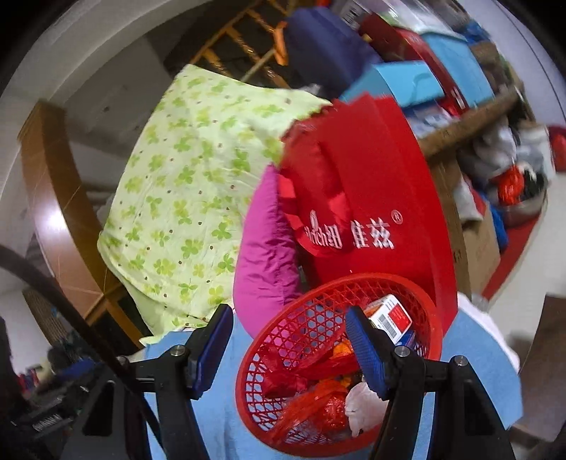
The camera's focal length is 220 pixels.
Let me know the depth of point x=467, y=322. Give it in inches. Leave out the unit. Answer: 9.3
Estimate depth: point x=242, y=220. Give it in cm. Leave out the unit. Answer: 96.8
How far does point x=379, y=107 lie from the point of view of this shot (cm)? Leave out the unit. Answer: 18.0
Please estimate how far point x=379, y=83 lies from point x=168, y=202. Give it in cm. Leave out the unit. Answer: 110.2
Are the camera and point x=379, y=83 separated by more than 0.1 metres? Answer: Yes
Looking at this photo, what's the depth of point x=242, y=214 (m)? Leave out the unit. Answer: 0.929
